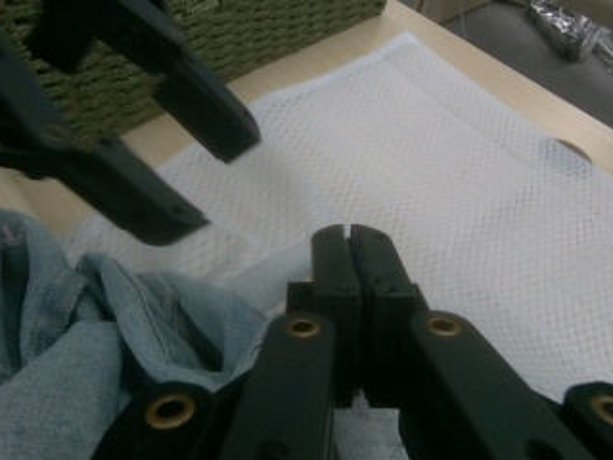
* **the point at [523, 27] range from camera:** 79 in
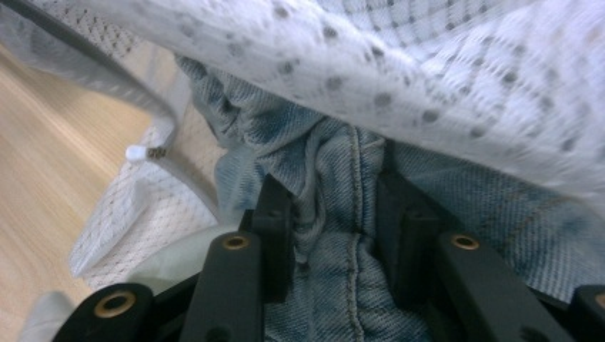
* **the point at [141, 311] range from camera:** 2 in
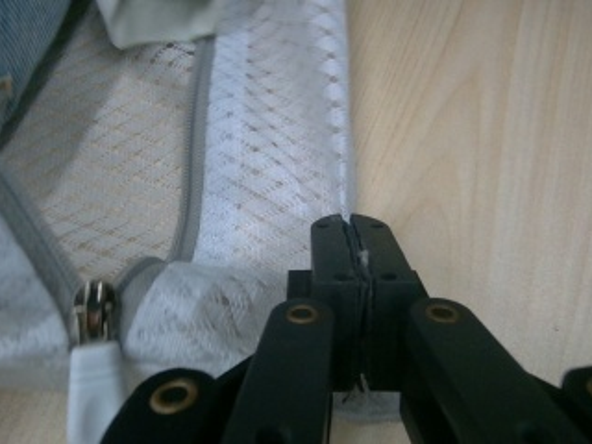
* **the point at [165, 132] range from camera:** 4 in
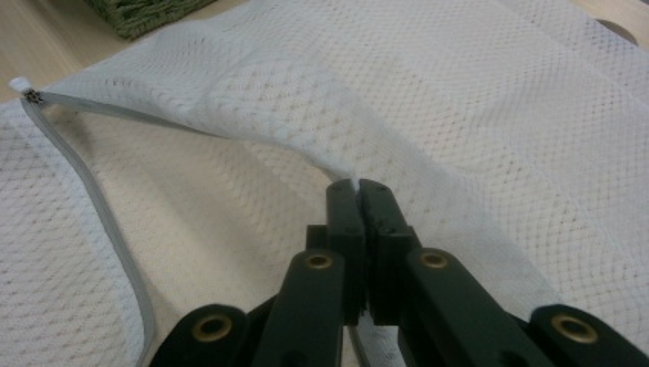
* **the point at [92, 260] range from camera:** 7 in
